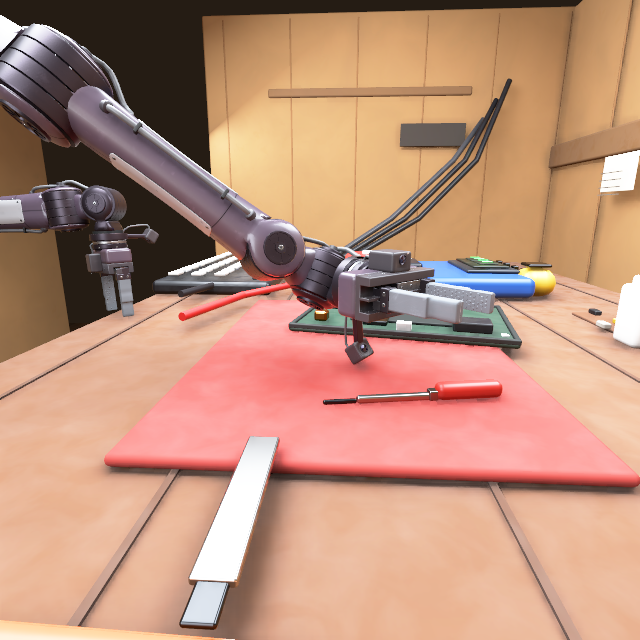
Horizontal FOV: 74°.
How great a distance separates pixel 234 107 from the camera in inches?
79.84

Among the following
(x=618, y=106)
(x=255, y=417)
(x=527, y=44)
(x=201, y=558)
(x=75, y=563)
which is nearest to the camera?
(x=201, y=558)

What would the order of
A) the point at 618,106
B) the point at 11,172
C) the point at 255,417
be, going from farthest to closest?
1. the point at 11,172
2. the point at 618,106
3. the point at 255,417

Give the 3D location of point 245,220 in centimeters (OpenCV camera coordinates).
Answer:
(-8.5, -11.3, 48.1)

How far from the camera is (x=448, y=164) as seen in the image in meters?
1.86

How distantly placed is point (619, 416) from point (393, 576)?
0.33 m

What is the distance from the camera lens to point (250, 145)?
6.780 ft

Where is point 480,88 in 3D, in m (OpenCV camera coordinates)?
(0.738, -1.064, 1.942)

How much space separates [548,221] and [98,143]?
211.1cm

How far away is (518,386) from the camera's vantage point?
47.6 cm

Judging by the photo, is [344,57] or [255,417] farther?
[344,57]

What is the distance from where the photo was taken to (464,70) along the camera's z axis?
192.8 centimetres

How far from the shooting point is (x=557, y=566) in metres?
0.25

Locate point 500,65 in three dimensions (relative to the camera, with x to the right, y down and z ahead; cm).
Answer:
(81.8, -115.3, 191.4)

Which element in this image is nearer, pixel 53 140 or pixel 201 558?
pixel 201 558

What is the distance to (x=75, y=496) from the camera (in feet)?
1.03

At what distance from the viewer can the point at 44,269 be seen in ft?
7.99

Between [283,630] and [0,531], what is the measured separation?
0.669 feet

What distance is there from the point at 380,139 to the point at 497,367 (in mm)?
1755

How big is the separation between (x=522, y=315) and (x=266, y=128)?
1.64 metres

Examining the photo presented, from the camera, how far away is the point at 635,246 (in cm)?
142.9

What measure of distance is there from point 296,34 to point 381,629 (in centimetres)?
226.2

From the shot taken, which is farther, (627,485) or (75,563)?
(627,485)
